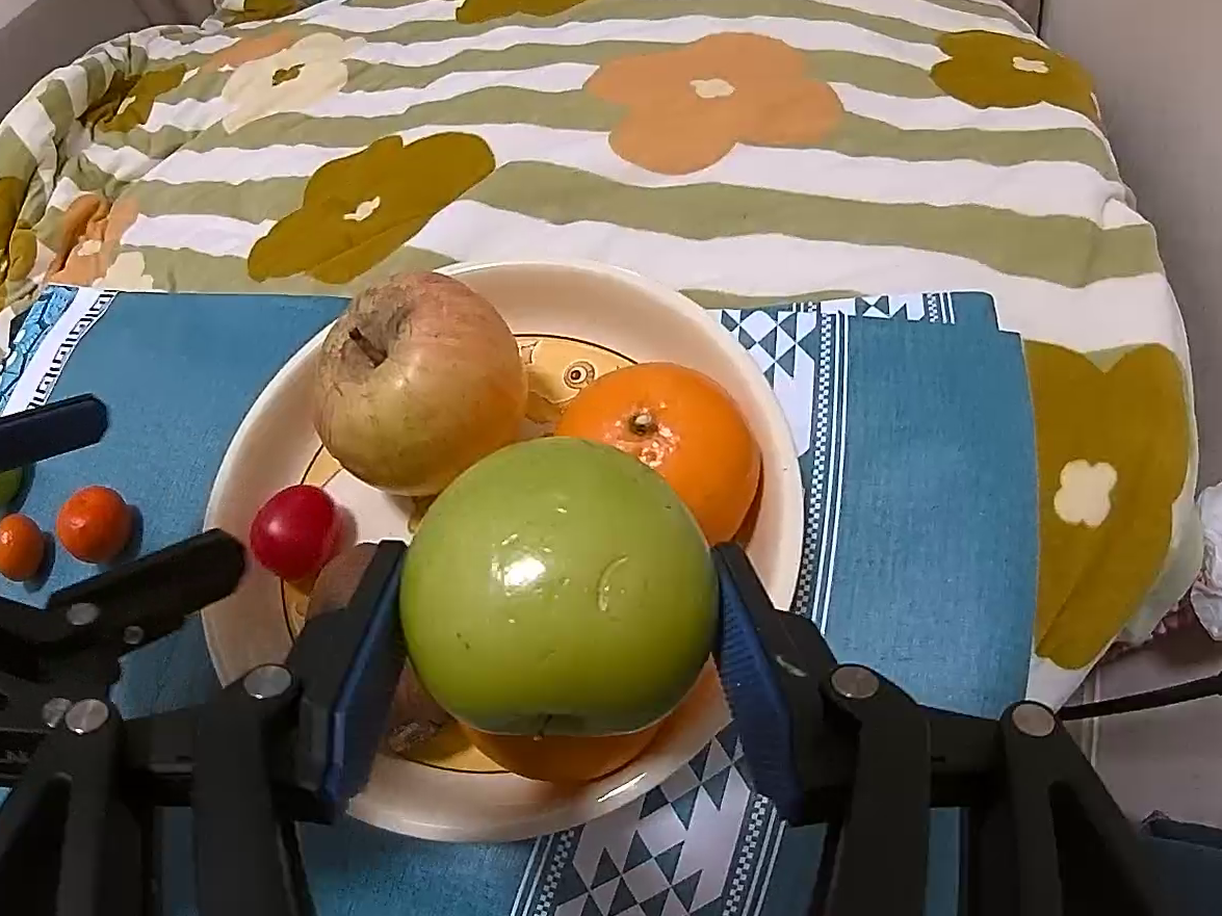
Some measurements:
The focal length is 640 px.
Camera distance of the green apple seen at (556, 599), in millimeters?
87 millimeters

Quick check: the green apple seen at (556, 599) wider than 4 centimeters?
yep

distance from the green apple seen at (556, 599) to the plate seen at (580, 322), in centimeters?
16.3 centimeters

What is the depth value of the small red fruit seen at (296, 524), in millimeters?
203 millimeters

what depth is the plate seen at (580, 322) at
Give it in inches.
9.4 inches

